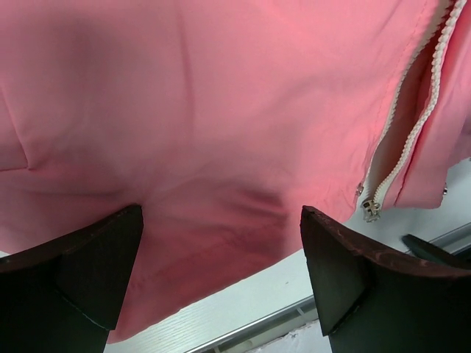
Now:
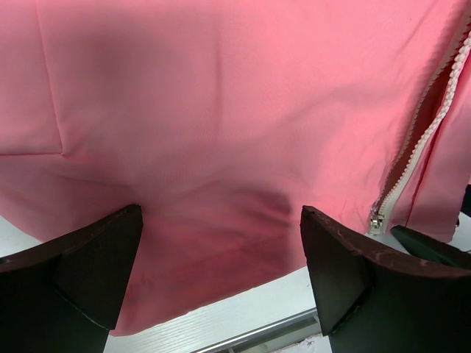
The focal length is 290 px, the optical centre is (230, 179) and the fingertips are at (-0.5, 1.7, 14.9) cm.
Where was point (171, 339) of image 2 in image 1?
[162, 341]
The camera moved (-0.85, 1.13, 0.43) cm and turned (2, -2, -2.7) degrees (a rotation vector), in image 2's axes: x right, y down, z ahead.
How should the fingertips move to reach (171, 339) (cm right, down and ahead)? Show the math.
Match in image 1: (162, 341)
Lens distortion: too large to triangulate
Depth by eye ~ 22.1 cm
Right of the camera ~ -4.6 cm
Down from the camera ~ 12.4 cm
Offset = (right, down, depth) - fingertips = (-4.6, 12.4, 22.1) - (-0.5, 1.7, 14.9) = (-4.1, 10.7, 7.2) cm
Would the fingertips close on that exact spot? no
